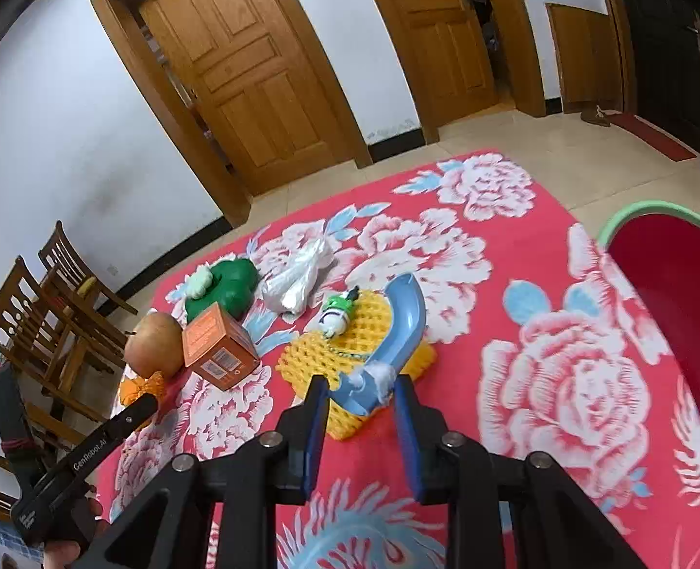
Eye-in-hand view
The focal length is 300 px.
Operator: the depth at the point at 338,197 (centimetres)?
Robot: around 36.9 cm
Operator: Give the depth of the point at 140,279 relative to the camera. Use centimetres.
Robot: around 195.0 cm
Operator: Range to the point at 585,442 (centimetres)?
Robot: around 10.4 cm
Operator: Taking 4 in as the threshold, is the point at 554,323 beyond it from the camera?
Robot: yes
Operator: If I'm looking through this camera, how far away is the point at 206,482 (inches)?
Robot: around 2.4 in
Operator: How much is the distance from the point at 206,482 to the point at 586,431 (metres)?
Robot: around 0.175 m
